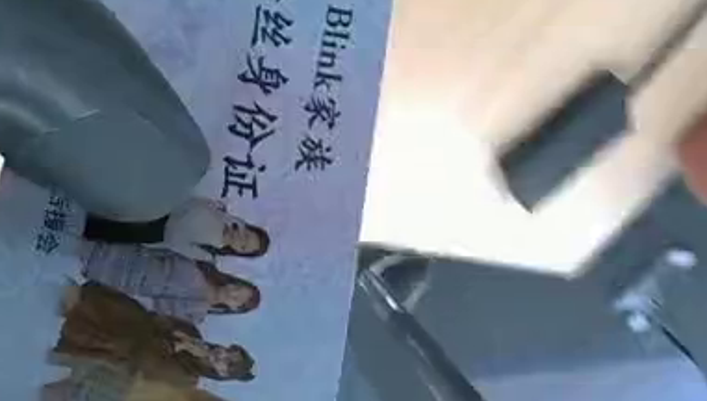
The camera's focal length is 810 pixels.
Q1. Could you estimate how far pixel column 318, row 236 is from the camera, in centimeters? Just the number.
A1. 12.5

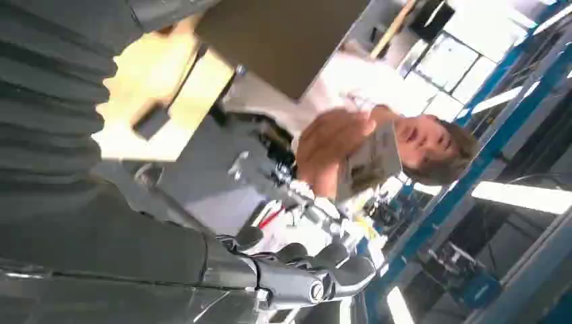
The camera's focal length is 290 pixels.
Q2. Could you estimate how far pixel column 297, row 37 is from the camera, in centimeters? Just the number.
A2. 40.2

